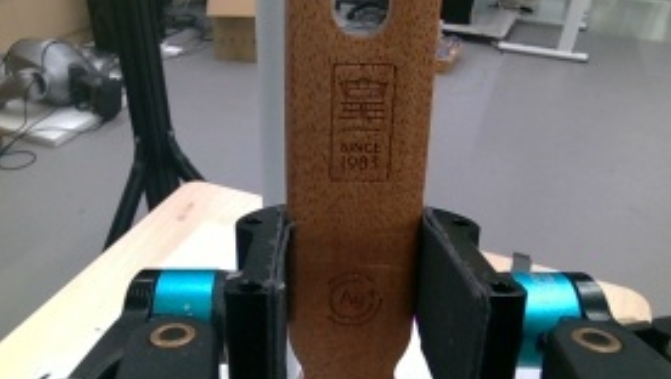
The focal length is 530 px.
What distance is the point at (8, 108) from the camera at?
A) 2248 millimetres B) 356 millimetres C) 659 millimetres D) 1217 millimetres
A
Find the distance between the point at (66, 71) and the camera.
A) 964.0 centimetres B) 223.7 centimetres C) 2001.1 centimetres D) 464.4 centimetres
B
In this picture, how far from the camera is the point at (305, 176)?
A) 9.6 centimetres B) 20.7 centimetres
A
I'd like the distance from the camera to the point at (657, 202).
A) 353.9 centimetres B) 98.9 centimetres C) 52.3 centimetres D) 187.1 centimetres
D
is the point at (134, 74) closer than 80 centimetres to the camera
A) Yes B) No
B
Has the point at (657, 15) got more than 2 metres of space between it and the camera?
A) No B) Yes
B
